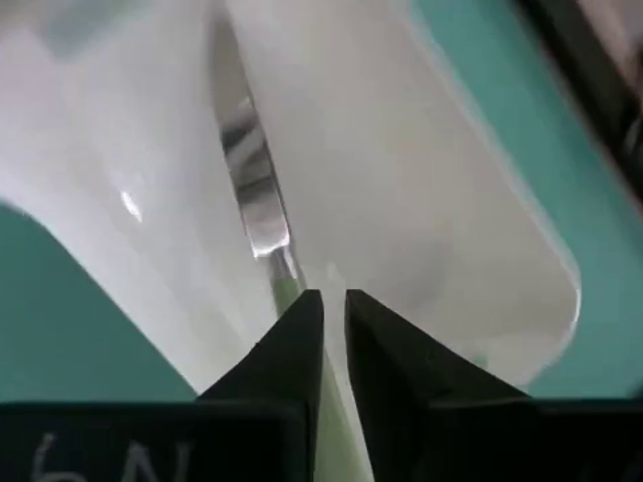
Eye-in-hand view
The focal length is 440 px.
Using depth, how far is pixel (44, 91) from pixel (602, 261)? I need it in m. Answer in JSON. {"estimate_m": 0.310}
How far away from the viewer does pixel (23, 259) sit? I need it in m. Answer in JSON. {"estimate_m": 0.198}
Estimate how far from the lens pixel (44, 91) is. I need it in m. Answer in JSON. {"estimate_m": 0.192}
Straight-line distance, pixel (23, 259) to pixel (304, 155)? I need it in m. Answer in JSON. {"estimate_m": 0.143}
Which would the camera see as farther away: pixel (90, 133) or pixel (446, 70)? Answer in JSON. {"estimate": "pixel (446, 70)"}
What is the true 3D distance from pixel (608, 60) to pixel (90, 133)? I need it in m. Answer in JSON. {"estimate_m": 0.269}
Which is nearest the camera out of pixel (602, 261) and pixel (304, 155)? Answer in JSON. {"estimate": "pixel (304, 155)"}
Does pixel (608, 60) lie beyond 0.13 meters of the camera? Answer in JSON. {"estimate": true}
